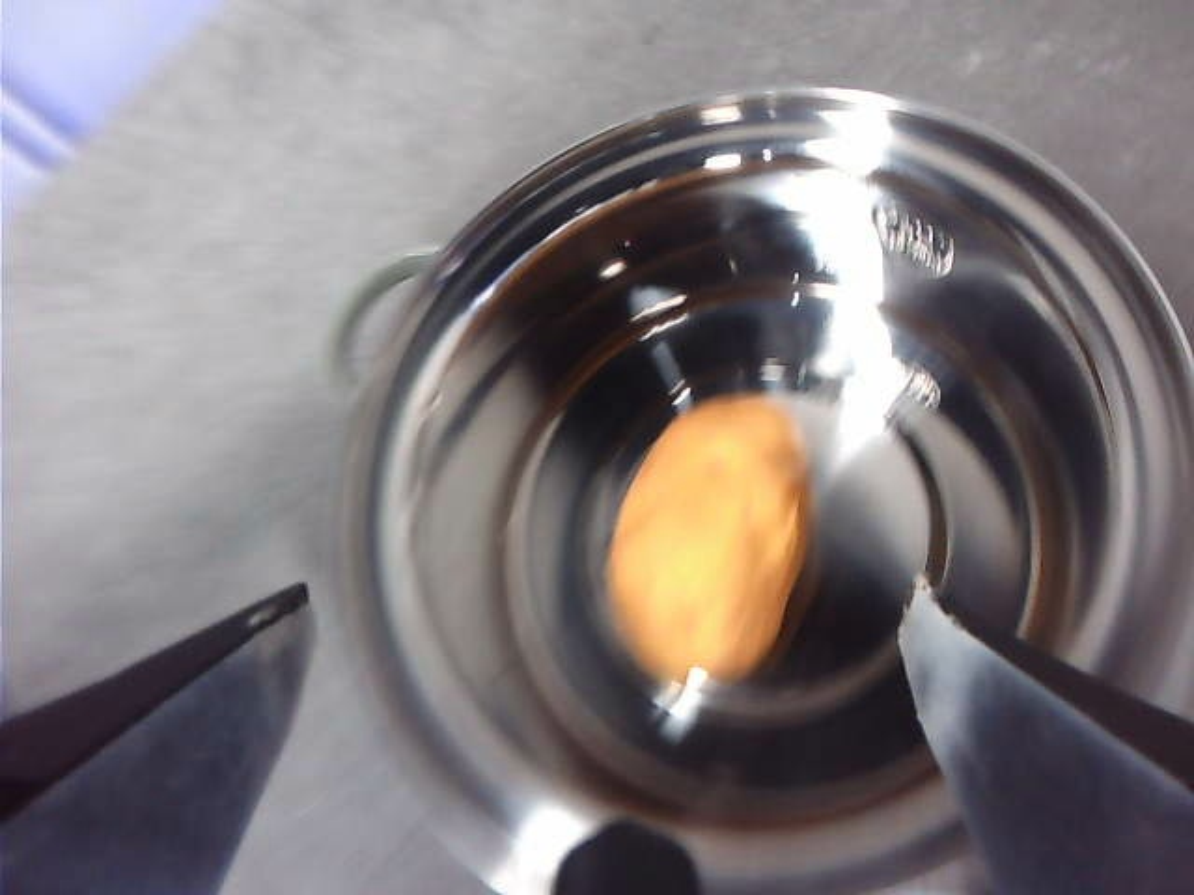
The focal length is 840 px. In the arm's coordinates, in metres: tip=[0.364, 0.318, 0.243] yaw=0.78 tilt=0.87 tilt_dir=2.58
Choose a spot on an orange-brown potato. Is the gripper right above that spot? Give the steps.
Orange-brown potato: at (709, 541)
Where the gripper would land: (731, 740)
Offset right in the picture ≈ 0.003 m
Offset up in the picture ≈ 0.051 m
Picture right, in the arm's axes = (cos(yaw), sin(yaw)) = (cos(0.78), sin(0.78)) = (0.711, 0.703)
Picture up, in the arm's axes = (-sin(yaw), cos(yaw)) = (-0.703, 0.711)
Move = offset right × picture right + offset up × picture up = 0.003 × (0.711, 0.703) + 0.051 × (-0.703, 0.711) = (-0.034, 0.038) m
New position = tip + move = (0.364, 0.318) + (-0.034, 0.038) = (0.330, 0.356) m
Distance to move = √((-0.034)² + 0.038²) = 0.051 m
Lined up (within 0.02 m)? 0.051 ≥ 0.02, so no
